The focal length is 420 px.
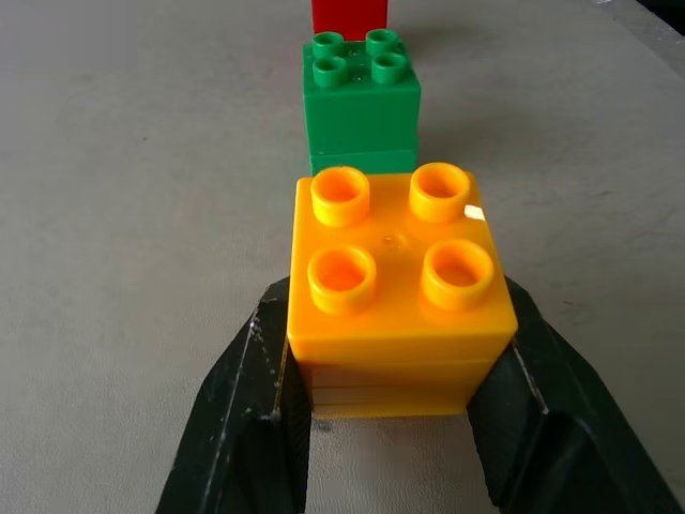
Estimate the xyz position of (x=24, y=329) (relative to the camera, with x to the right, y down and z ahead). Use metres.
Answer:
(-0.092, 0.020, 0.119)

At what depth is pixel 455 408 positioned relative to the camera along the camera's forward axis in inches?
3.28

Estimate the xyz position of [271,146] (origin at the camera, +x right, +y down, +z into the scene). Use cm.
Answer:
(-2.9, -4.6, 17.2)

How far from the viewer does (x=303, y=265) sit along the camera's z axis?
0.071 m

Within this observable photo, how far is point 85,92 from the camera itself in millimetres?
206

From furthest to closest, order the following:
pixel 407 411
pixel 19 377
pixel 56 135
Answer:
pixel 56 135 > pixel 19 377 > pixel 407 411

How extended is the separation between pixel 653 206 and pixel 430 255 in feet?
0.400

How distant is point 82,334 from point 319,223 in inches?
3.38

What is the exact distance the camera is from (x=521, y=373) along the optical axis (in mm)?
61

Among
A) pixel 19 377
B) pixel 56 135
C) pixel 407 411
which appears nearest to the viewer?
pixel 407 411

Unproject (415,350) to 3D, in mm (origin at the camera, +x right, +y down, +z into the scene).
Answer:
(11, 14, 64)

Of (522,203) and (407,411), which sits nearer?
(407,411)

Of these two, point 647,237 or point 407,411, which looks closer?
point 407,411

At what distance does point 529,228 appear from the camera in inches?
5.41

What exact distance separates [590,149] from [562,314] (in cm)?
8.3

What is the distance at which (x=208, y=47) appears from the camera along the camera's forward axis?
23.0 centimetres

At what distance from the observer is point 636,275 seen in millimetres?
123

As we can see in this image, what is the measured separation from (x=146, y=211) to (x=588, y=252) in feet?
0.486

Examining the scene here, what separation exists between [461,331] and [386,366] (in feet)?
0.045

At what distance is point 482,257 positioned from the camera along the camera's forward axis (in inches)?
2.56

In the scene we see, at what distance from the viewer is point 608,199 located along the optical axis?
14.5cm

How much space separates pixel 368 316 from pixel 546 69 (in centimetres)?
19.8
